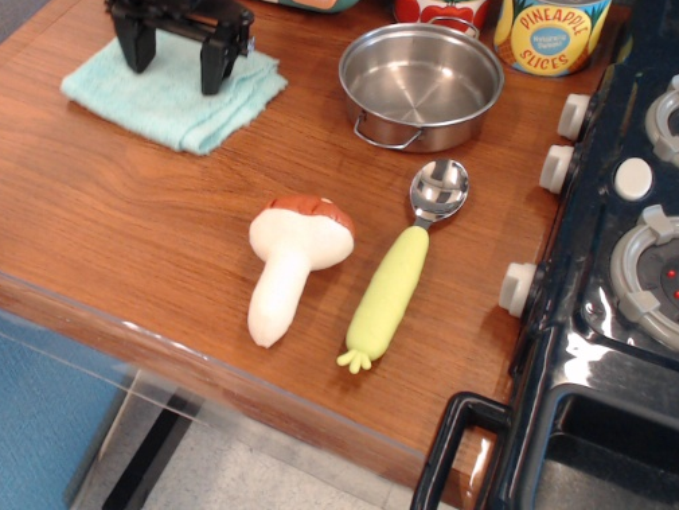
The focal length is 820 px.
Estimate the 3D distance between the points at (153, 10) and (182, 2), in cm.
3.8
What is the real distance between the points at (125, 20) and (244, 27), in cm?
7.8
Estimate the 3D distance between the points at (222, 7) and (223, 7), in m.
0.001
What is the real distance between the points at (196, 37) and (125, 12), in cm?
4.8
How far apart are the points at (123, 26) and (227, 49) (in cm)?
7.1
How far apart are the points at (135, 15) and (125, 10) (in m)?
0.007
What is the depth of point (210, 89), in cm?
53.2
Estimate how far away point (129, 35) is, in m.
0.527
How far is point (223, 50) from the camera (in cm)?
50.5
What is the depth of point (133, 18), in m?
0.520
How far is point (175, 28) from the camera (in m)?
0.520
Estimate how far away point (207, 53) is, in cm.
50.9
